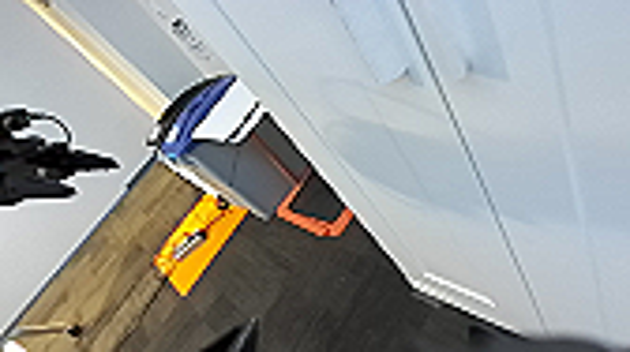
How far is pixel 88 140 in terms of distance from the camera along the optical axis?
189.7cm

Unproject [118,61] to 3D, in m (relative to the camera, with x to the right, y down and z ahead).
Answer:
(-1.085, -0.678, 1.882)

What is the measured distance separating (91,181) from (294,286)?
139.3 centimetres

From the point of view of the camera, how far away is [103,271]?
251.3cm

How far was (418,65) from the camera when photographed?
1.163 feet

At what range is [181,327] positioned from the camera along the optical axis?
1.688 m

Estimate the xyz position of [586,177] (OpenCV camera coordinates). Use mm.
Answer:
(284, -1, 329)

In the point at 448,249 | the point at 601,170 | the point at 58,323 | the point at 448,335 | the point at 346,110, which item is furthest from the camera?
the point at 58,323

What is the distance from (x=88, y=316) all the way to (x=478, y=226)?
100.61 inches

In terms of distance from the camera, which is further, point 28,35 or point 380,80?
point 28,35

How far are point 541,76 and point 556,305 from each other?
1.830ft

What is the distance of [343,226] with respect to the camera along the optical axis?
1.489m

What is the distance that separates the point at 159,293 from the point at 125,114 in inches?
44.06

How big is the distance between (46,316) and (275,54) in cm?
307.5

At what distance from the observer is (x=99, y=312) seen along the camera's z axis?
7.113ft

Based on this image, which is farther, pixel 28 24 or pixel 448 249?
pixel 28 24

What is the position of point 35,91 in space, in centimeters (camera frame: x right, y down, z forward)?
(-144.2, -46.6, 173.4)

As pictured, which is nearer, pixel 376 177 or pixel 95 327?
pixel 376 177

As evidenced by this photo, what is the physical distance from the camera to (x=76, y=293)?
251.3 cm

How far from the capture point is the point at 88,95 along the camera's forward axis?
6.166ft

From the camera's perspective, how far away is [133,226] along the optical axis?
2.748 m

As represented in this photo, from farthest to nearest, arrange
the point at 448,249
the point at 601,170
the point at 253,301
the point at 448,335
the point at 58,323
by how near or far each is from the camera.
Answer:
the point at 58,323 → the point at 253,301 → the point at 448,335 → the point at 448,249 → the point at 601,170

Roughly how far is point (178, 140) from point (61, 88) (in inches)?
33.29
